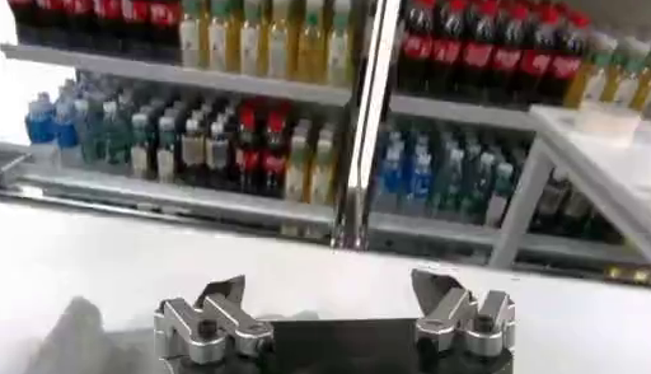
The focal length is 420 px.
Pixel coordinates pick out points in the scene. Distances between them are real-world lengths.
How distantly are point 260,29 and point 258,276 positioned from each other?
2.722 ft

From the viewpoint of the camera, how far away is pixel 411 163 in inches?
44.12

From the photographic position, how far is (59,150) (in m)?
1.17

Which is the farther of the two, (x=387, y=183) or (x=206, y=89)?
(x=206, y=89)

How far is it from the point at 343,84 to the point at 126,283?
2.736ft

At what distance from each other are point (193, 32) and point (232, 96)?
0.30 meters

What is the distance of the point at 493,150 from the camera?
1.16m

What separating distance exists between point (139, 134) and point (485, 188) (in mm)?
943

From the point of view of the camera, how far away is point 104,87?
125.3 centimetres

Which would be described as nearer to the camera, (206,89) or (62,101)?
(62,101)

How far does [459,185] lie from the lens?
1126 millimetres

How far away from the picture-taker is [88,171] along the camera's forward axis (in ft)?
3.87

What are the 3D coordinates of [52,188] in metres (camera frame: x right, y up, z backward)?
(-0.766, -0.005, -1.164)

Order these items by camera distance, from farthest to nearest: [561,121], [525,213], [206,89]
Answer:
1. [206,89]
2. [525,213]
3. [561,121]

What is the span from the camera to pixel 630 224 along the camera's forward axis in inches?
22.27

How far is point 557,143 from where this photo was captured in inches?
29.25

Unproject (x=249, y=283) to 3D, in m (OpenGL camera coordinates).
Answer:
(-0.054, -0.069, -0.300)

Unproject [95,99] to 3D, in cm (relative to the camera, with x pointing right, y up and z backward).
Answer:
(-62.7, 23.7, -114.0)

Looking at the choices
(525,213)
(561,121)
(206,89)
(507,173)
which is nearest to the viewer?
(561,121)

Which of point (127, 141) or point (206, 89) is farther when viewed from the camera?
point (206, 89)

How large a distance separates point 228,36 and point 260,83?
13.3cm

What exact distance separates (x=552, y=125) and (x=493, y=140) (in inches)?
18.04

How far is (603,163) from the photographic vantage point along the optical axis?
627 millimetres
